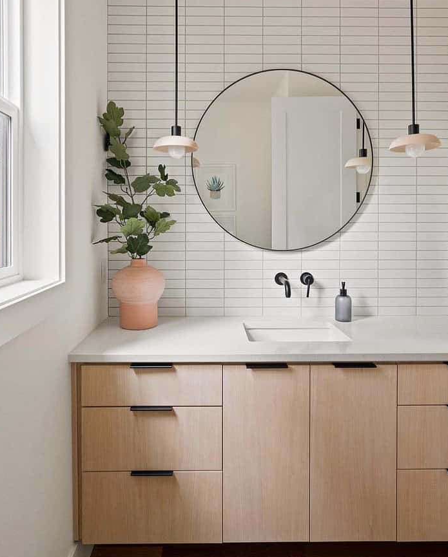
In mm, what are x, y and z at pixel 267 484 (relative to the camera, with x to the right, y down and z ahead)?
(157, 742, 1989)

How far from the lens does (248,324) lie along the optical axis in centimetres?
253

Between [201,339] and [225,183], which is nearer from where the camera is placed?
[201,339]

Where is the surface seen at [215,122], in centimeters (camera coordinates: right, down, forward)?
(-4, -75, 261)

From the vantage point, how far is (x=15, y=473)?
137 centimetres

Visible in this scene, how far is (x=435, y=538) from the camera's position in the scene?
2.02 metres

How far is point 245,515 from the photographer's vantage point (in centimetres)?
200

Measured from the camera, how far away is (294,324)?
2.59 meters

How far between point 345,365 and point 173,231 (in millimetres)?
1096

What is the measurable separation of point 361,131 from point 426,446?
1.46 metres

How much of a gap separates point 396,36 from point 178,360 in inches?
74.2

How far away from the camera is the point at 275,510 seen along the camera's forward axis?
2.00m

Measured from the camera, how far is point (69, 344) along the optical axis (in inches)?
75.7

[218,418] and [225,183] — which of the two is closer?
[218,418]

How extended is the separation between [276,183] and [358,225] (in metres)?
0.45

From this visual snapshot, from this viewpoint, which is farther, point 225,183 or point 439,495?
point 225,183

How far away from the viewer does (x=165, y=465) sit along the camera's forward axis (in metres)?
1.97

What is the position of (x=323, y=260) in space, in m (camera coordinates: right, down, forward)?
(0.48, -0.09, 2.67)

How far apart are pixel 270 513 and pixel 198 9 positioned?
2.23 meters

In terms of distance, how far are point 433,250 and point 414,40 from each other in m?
1.00

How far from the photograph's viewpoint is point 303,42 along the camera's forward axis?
2.63 m
